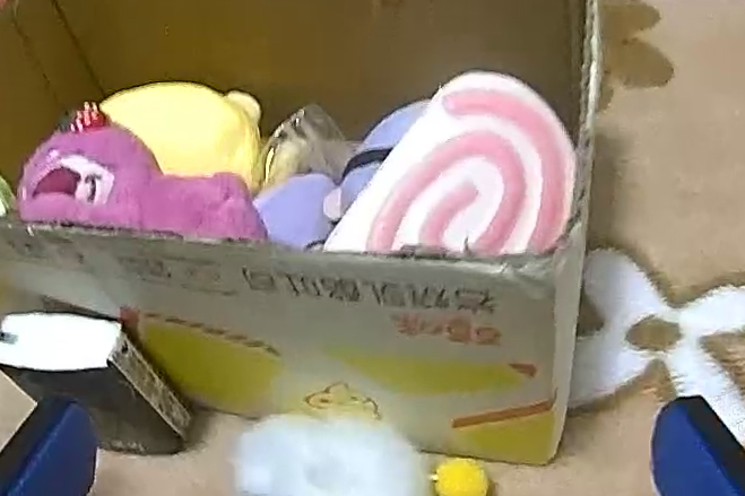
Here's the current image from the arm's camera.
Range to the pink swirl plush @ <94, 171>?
21.4 cm
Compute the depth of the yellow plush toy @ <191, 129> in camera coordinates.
27.2 cm
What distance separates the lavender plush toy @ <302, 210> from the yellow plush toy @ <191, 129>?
6.3 cm
